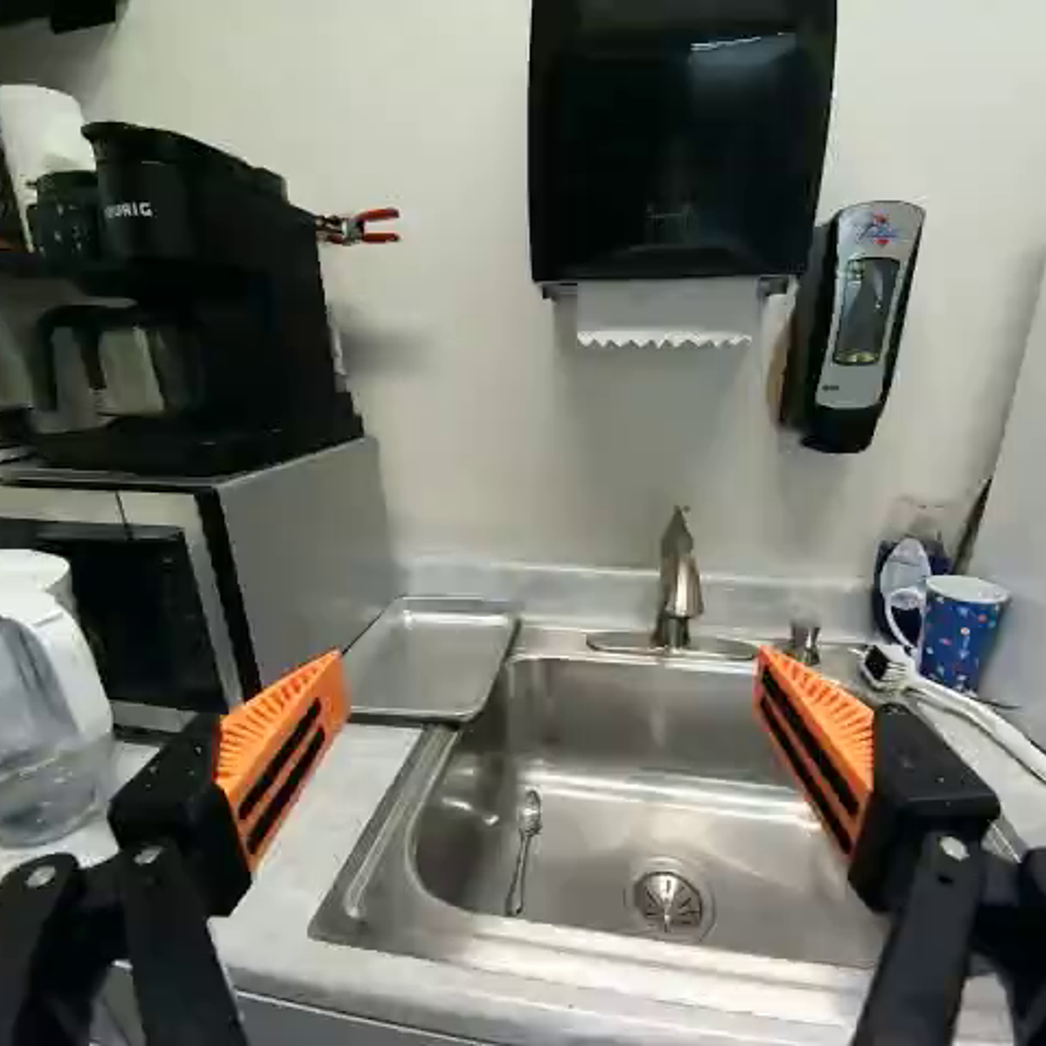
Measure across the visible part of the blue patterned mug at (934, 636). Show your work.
Actual size ≈ 13.7 cm
Endpoints: (922, 673), (956, 576)
Size in the image = √((956 - 922)² + (673 - 576)²) = 103 px
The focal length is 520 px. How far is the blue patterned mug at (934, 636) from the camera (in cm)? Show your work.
Depth = focal length × actual size / size in the image = 520 × 13.7 / 103 = 69.2 cm
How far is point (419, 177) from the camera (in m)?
0.731
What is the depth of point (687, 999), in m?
0.369
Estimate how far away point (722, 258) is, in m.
0.527
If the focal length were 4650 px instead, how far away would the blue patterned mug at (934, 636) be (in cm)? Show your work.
Depth = focal length × actual size / size in the image = 4650 × 13.7 / 103 = 618.5 cm
